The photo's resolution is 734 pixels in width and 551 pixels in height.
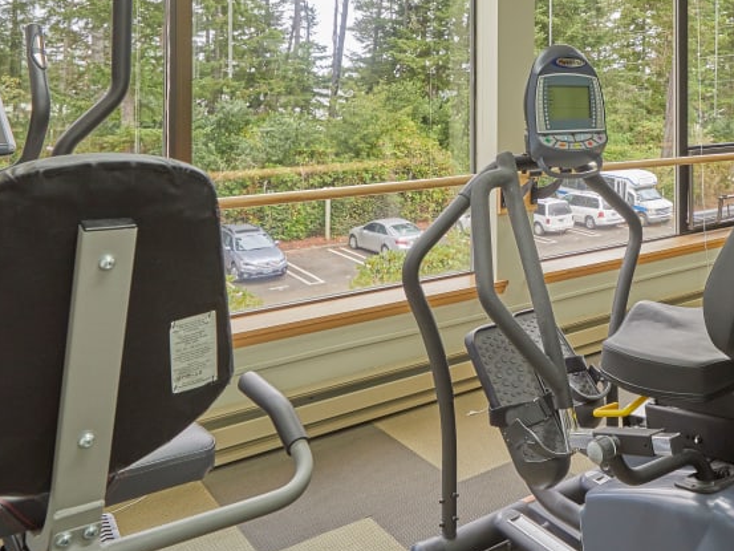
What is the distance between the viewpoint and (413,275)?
207 cm

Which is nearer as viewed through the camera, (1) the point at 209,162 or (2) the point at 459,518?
(2) the point at 459,518

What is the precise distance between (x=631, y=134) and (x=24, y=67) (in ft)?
9.82

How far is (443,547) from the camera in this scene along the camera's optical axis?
2.15 metres

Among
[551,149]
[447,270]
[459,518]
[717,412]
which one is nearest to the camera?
[717,412]

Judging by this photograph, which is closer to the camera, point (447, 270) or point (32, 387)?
point (32, 387)

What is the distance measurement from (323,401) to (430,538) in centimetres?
92

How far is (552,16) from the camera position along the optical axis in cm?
377

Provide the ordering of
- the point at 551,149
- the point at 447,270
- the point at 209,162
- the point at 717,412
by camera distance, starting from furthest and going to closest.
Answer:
the point at 447,270 > the point at 209,162 > the point at 551,149 > the point at 717,412

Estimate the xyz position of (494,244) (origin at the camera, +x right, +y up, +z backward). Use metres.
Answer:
(0.59, 0.14, -3.62)

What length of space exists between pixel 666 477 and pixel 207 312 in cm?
116

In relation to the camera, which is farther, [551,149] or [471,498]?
[471,498]

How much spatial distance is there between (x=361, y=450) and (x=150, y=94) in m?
1.49

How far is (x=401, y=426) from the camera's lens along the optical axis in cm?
320

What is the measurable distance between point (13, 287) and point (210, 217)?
0.24 metres

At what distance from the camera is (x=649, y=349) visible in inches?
70.9

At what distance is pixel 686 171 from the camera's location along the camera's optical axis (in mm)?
4573

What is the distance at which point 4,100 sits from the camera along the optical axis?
2.62 metres

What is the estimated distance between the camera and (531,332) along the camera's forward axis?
237 centimetres

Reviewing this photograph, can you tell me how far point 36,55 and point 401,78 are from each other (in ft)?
6.37

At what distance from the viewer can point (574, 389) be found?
7.32 ft

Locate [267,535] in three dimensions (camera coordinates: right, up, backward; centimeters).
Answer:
(-28, -76, -245)

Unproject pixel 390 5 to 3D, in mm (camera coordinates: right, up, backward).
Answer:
(104, 1149, -3324)
